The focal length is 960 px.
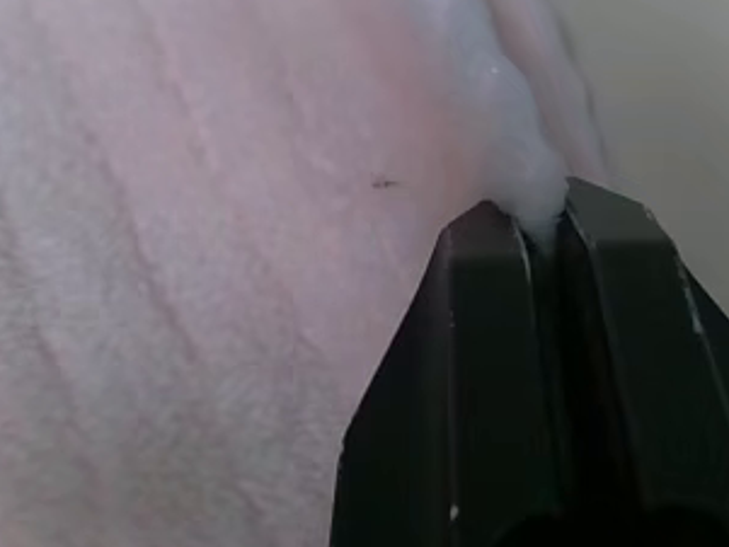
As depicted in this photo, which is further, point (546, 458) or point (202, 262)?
point (202, 262)

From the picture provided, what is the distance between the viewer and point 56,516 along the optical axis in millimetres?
105

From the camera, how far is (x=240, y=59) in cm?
11.7

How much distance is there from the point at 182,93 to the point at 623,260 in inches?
2.53

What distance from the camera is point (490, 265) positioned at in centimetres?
7.5

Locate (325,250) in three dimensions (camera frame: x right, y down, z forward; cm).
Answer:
(-0.4, -0.3, 11.0)

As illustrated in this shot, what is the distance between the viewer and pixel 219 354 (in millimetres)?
107

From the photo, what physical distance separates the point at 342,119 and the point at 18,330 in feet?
0.14

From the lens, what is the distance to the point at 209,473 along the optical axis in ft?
0.34

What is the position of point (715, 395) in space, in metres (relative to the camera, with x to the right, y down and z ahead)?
(0.024, 0.008, 0.064)

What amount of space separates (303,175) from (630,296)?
0.170ft

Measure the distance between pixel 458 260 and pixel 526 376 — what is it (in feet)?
0.04

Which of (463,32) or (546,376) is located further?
(463,32)

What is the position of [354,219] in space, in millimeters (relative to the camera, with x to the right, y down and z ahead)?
(-1, -6, 110)

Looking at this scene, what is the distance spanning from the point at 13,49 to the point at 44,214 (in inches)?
0.90

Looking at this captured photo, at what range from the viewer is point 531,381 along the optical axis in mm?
66

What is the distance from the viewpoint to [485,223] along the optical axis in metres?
0.08

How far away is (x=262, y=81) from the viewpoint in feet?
0.38

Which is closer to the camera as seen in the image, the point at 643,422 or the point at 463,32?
the point at 643,422

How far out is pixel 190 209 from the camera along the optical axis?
112 mm

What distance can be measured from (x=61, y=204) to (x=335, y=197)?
3.1 centimetres
